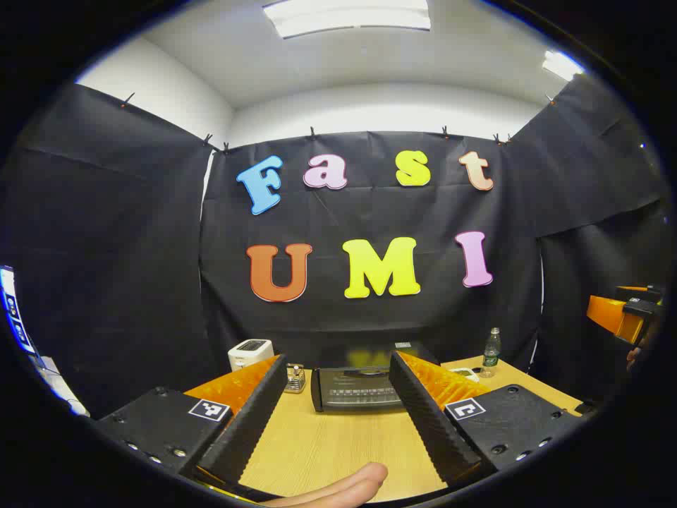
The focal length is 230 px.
Q1. how far away is pixel 239,219 from the camera in this shot
A) 1056 mm B) 4307 mm C) 2133 mm D) 523 mm
A1. A

Q2. When you look at this photo, can you tell me which of the two, pixel 254,115 or pixel 367,232, is positioned farther away from the camera that took it?
A) pixel 254,115 B) pixel 367,232
A2. A

Q3. Verify: pixel 242,233 has smaller depth from the camera than pixel 350,413.
A) Yes B) No
A3. B

Q4. I'd like the distance from the camera to pixel 183,376.
A) 694 mm B) 2832 mm C) 5722 mm D) 1402 mm
A4. A

Q5. What's the depth to pixel 225,166?
A) 1093 mm B) 2167 mm
A5. A

Q6. what is distance between pixel 254,115 and pixel 239,219
A) 614 mm B) 2785 mm C) 1307 mm
A6. C

Q7. Kindly provide the distance between pixel 225,166 and pixel 183,376.
A) 719 mm B) 3912 mm C) 1265 mm D) 2224 mm
A7. C

